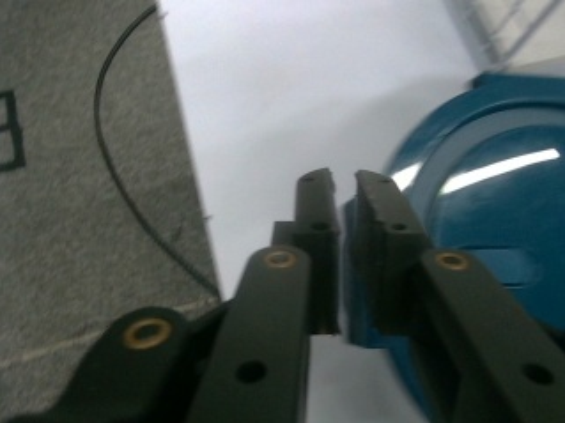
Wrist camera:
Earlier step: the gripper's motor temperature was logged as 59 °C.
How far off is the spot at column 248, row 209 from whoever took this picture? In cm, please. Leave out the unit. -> 19.4
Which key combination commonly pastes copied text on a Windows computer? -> Ctrl+V
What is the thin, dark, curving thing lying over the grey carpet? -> It looks like a cable.
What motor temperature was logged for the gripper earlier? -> 59 °C
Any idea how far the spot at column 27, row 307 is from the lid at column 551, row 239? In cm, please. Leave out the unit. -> 112.2
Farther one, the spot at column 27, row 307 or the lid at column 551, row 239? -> spot at column 27, row 307
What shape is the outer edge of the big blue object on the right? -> Rounded, like part of a circle.
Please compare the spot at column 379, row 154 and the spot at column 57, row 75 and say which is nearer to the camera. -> spot at column 379, row 154
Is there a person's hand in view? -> No, there isn't.
